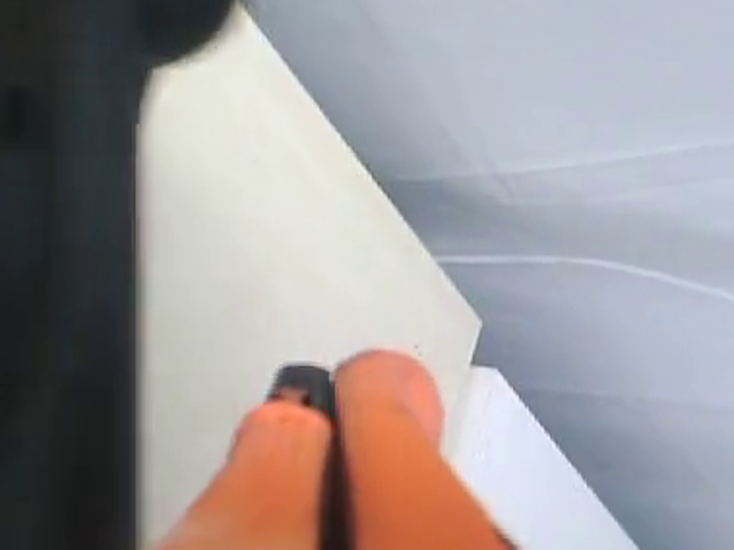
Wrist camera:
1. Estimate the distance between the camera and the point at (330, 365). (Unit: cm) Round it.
Roughly 54 cm.
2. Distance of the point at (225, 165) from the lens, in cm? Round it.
Roughly 47 cm.
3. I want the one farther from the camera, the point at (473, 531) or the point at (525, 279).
The point at (525, 279).
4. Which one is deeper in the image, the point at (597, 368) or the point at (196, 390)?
The point at (597, 368).
